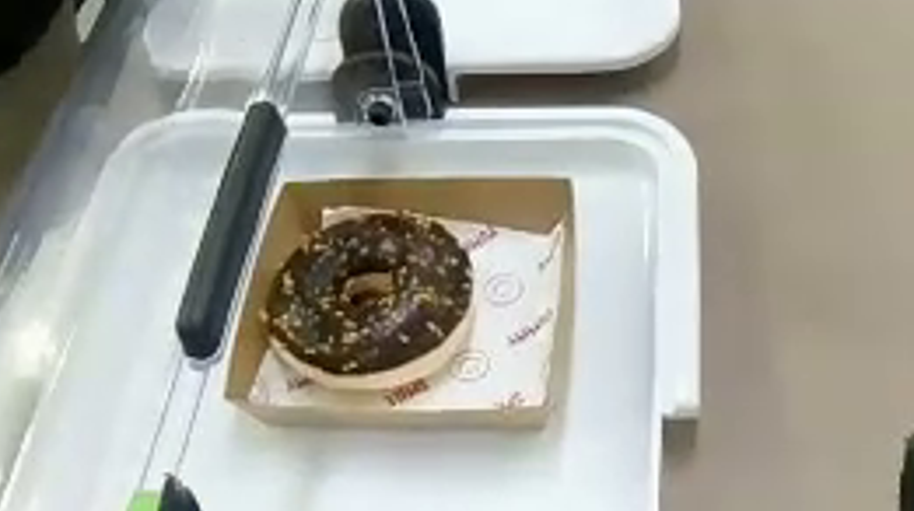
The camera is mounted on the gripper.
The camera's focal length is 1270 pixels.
Does a 0.04 m opening suffice to grasp the chocolate donut at x=365, y=309 across its width?
No
How much distance separates the camera from the chocolate donut at x=365, y=309? Roughly is fine.
~0.57 m
